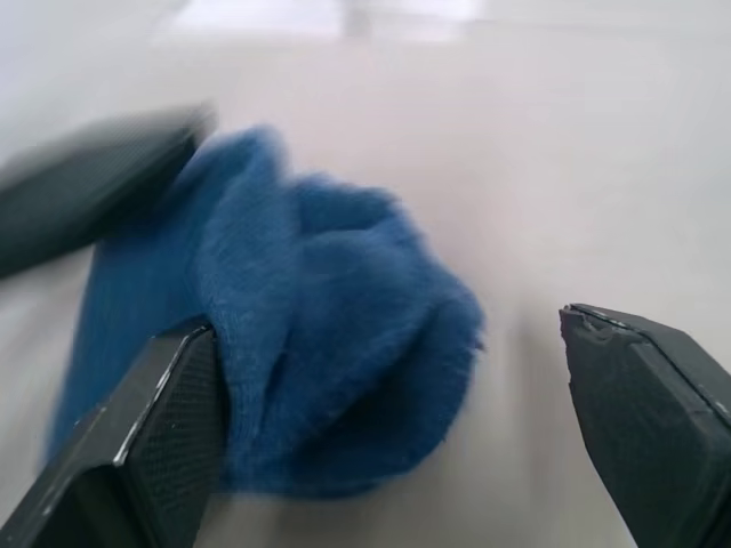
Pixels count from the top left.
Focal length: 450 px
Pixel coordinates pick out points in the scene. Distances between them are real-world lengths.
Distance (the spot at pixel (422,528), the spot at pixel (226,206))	0.077 meters
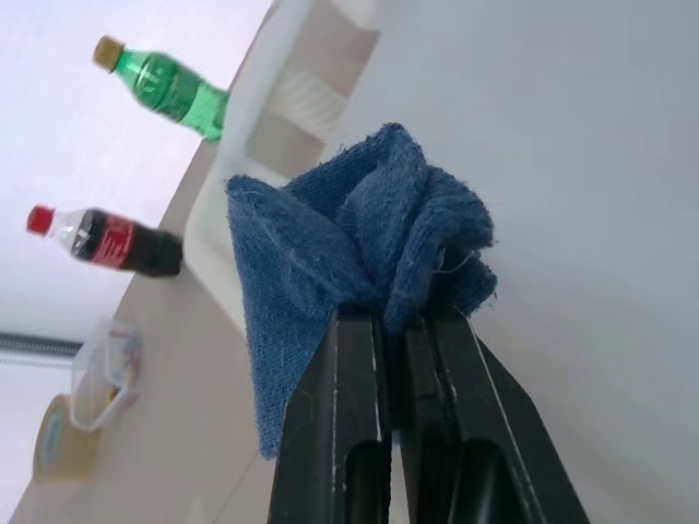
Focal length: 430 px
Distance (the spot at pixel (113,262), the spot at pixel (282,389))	0.432 meters
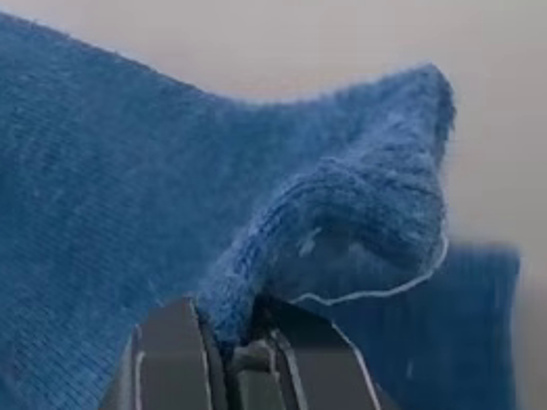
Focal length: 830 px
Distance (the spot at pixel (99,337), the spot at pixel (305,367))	0.067 meters
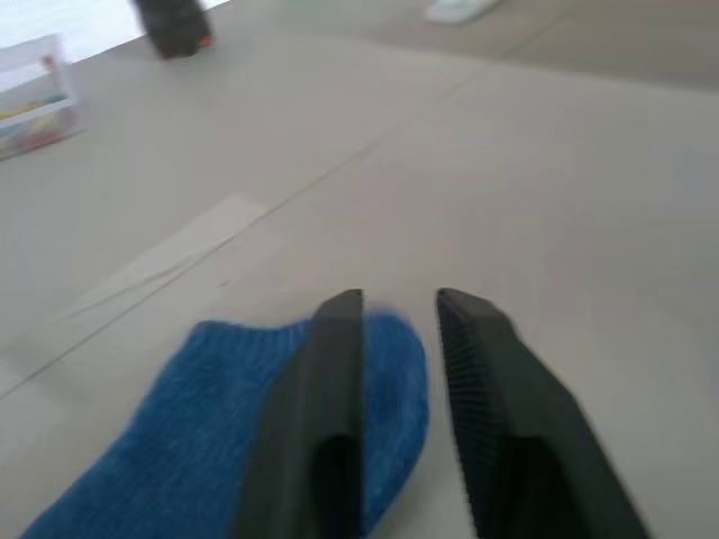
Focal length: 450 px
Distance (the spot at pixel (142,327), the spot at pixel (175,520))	0.087 meters
